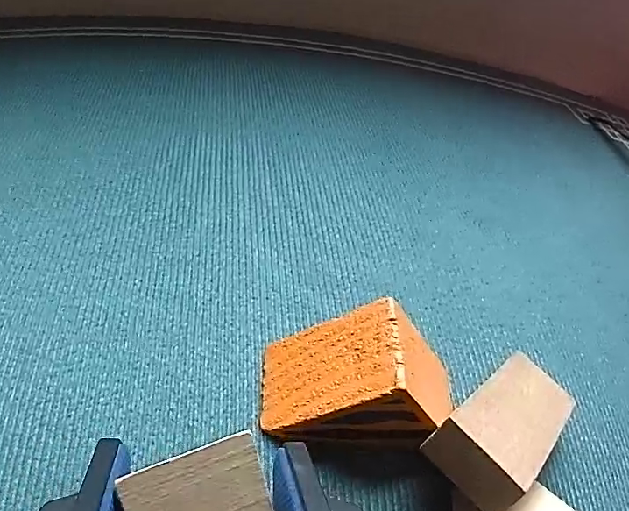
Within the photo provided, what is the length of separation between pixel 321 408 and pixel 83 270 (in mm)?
88

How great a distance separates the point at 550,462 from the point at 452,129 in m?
0.196

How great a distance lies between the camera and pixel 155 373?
0.460 feet

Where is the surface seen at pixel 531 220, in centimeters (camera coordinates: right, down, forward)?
(10.5, -1.8, 24.6)

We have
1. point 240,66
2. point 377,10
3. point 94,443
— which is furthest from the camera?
point 377,10

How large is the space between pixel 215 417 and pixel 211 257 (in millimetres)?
60

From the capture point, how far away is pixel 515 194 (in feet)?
0.851

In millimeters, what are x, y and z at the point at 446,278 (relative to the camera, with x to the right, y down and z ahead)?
(50, 8, 198)

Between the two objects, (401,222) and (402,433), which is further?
(401,222)

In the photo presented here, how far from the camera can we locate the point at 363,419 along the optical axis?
0.421 ft

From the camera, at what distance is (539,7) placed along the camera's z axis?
1.232ft

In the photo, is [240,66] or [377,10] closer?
[240,66]

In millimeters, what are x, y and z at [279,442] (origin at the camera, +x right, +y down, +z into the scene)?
(-8, 48, 134)

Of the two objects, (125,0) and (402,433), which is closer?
(402,433)

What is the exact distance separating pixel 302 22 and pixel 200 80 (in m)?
0.128

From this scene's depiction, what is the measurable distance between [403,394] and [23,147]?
0.594ft

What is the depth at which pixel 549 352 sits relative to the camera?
184 millimetres

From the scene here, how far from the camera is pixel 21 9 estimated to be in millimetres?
306

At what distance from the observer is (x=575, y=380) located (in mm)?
177

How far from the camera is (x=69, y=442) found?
119 mm

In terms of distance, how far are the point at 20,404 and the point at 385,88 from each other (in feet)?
0.868

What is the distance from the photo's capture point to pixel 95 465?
0.096 m

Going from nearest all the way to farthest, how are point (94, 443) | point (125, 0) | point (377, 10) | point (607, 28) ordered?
point (94, 443)
point (125, 0)
point (377, 10)
point (607, 28)
